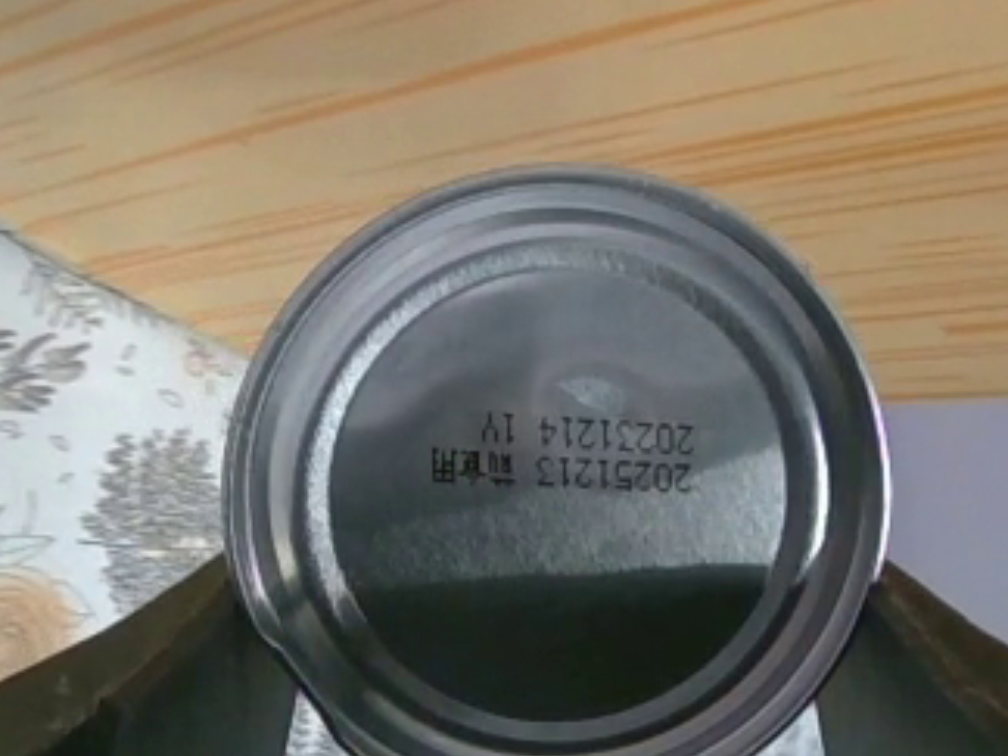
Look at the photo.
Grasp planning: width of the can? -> 6.3 centimeters
